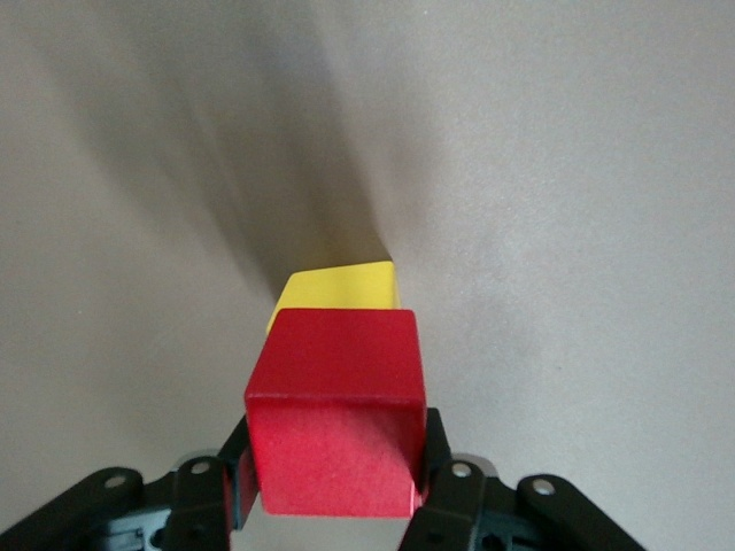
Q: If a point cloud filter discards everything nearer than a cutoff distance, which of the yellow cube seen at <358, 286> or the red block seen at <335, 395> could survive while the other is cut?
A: the yellow cube
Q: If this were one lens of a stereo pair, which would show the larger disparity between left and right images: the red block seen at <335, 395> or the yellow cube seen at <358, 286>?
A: the red block
